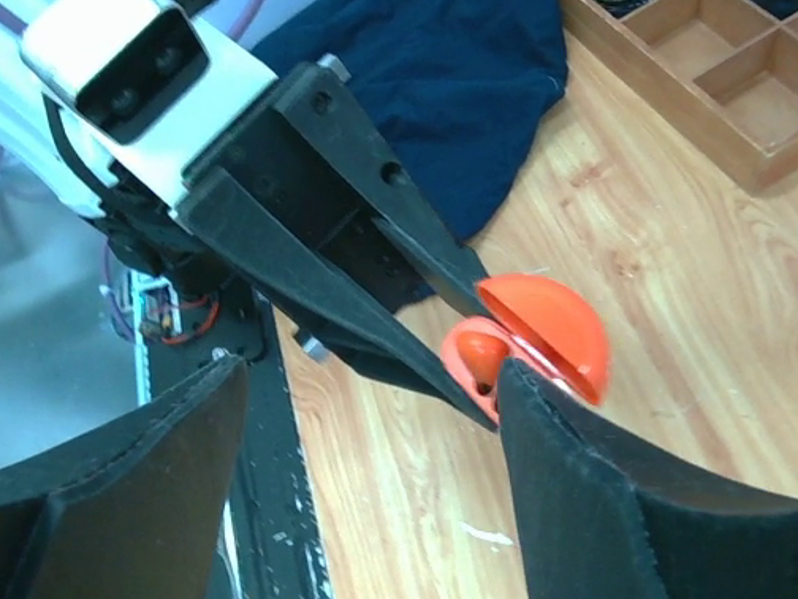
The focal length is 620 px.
In a straight line, how far is the case seen at (x=537, y=335) from the fingertips in centimetres? Reply in plain English. Straight-line range from the fingertips to the case seen at (x=537, y=335): 4.5cm.
